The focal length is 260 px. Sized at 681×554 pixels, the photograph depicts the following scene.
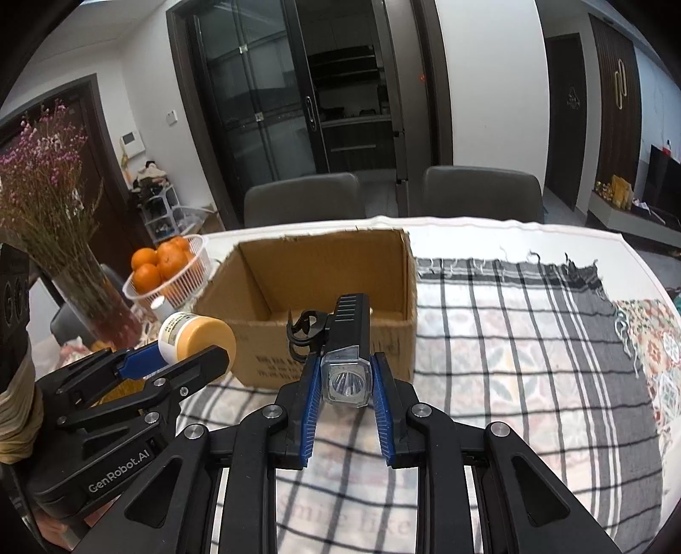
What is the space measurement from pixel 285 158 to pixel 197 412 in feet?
5.023

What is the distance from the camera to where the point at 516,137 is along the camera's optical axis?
38.64 inches

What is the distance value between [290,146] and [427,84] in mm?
887

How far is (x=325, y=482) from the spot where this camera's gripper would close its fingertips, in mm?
200

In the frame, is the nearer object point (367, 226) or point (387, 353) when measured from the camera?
point (387, 353)

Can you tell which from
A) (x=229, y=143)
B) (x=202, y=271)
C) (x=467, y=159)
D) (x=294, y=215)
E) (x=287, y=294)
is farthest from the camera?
(x=229, y=143)

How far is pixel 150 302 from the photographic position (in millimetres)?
464

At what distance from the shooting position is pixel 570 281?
37.6 cm

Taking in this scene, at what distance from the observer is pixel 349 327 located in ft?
0.396

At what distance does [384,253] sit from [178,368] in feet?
0.876

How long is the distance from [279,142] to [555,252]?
1525mm

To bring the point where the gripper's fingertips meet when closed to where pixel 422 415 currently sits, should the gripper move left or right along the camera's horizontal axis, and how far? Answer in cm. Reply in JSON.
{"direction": "right", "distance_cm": 2.4}

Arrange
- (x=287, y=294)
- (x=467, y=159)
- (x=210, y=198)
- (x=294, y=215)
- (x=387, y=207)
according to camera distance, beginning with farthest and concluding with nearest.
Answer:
(x=387, y=207) → (x=210, y=198) → (x=467, y=159) → (x=294, y=215) → (x=287, y=294)

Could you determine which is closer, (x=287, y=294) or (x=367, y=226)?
(x=287, y=294)

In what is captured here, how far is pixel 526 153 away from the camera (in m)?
1.021

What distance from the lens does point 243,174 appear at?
1569mm

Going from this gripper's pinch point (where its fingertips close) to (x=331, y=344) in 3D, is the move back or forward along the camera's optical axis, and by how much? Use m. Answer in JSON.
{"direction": "back", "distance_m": 0.019}

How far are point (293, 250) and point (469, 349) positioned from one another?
0.275 m

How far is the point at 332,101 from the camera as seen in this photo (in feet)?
9.201

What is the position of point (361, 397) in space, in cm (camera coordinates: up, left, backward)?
(-4.2, -0.7, -10.1)

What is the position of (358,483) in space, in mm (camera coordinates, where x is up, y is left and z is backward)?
(-203, -15, -228)

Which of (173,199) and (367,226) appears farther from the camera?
(173,199)

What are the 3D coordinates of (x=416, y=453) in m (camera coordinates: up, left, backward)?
(-0.046, -0.021, -0.064)

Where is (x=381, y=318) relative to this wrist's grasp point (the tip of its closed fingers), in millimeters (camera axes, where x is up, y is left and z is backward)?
(-1, -55, -257)

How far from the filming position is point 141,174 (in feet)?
4.297

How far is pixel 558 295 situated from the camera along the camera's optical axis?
0.360 meters

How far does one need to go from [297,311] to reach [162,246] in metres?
0.386
